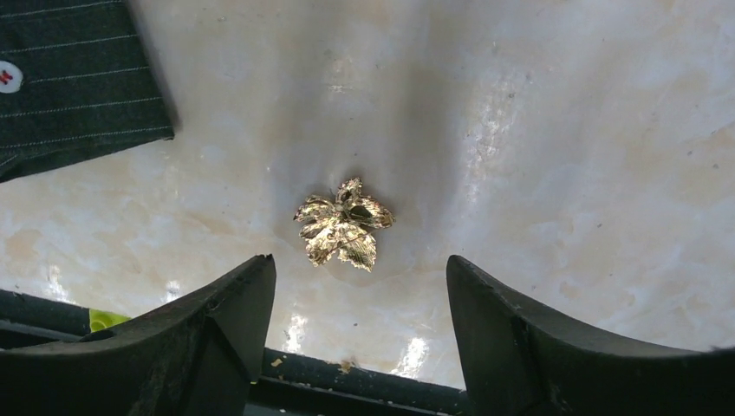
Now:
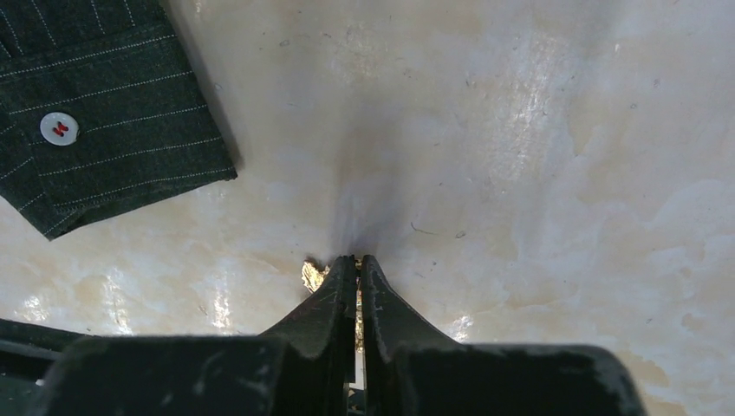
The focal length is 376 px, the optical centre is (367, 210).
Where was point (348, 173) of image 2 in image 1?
[275, 140]
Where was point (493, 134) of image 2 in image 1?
[399, 112]
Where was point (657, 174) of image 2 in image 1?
[533, 155]
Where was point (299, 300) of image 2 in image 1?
[229, 263]
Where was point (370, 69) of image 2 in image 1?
[296, 48]
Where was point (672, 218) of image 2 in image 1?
[546, 195]
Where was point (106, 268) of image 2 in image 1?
[40, 222]
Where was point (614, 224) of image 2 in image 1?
[501, 198]
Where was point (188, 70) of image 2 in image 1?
[133, 33]
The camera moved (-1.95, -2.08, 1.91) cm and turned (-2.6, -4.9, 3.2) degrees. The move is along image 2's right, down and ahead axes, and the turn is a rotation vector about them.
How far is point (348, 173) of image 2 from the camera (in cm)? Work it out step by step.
Same point in image 1: (275, 140)
Lens distortion: small
Without the rotation = (275, 140) rotated by (2.6, 4.9, -3.2) degrees = (304, 128)
Shift in y = 128 - 173 = -45 px
Pixels from centre = 128 - 210 = -82 px
Depth = (focal length * move down - pixels from centre * move ahead) / shift = (376 * (-2.08) - (-82) * 1.91) / (-45) = (-782.08 - (-156.62)) / (-45) = -625.46 / (-45) = 13.9 cm
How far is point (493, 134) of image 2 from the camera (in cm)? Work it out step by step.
Same point in image 1: (399, 112)
Lens distortion: small
Without the rotation = (399, 112) rotated by (2.6, 4.9, -3.2) degrees = (426, 90)
Shift in x = 426 - 493 = -67 px
Pixels from centre = 426 - 367 = 59 px
Depth = (focal length * move right - pixels from centre * move ahead) / shift = (376 * (-1.95) - 59 * 1.91) / (-67) = (-733.2 - 112.69) / (-67) = -845.89 / (-67) = 12.6 cm
